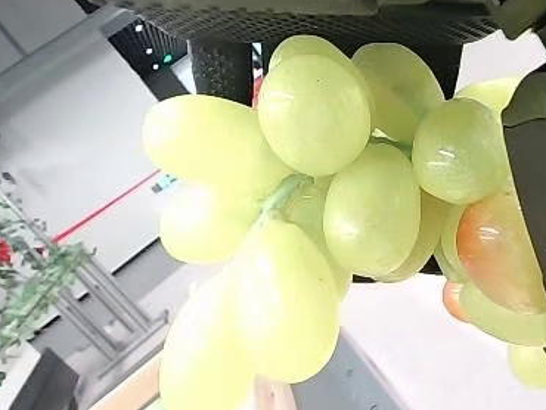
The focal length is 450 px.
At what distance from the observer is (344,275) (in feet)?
0.326

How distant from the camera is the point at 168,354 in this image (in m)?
0.097

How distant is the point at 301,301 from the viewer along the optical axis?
88 millimetres

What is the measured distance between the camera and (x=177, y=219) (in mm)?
110

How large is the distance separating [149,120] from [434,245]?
7.0cm

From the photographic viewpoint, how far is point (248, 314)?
9.0cm

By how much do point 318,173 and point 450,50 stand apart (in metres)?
0.046

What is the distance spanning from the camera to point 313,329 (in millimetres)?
88

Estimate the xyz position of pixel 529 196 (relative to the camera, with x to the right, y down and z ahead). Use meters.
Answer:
(0.043, -0.001, 0.072)

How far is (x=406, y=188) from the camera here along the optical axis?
0.091 m

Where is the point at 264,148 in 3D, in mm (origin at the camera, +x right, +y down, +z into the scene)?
(-2, -13, 98)

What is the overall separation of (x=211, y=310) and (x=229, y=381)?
1.4 centimetres

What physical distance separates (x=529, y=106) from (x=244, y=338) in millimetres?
66

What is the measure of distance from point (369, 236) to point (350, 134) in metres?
0.021

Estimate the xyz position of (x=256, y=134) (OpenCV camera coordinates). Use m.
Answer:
(-0.004, -0.016, 0.098)

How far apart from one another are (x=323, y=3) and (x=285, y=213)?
0.050 m

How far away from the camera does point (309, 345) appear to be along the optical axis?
0.088 metres

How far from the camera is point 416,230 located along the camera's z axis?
0.095 metres
